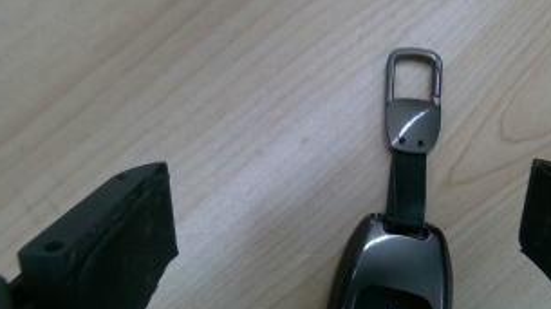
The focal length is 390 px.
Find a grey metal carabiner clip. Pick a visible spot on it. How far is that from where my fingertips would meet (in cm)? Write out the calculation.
Where the fingertips would meet: at (338, 181), depth ~ 11.4 cm
Grey metal carabiner clip: at (412, 114), depth ~ 14.7 cm
Forward = object depth - fingertip depth = 14.7 - 11.4 = 3.3 cm
Right of the fingertips ~ 3.1 cm
Down from the fingertips ~ -2.3 cm
Total distance = sqrt(forward**2 + right**2 + down**2) = sqrt(3.3**2 + 3.1**2 + (-2.3)**2) = 5.1 cm
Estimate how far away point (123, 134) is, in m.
0.16
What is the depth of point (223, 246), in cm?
15.2
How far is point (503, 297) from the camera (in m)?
0.14
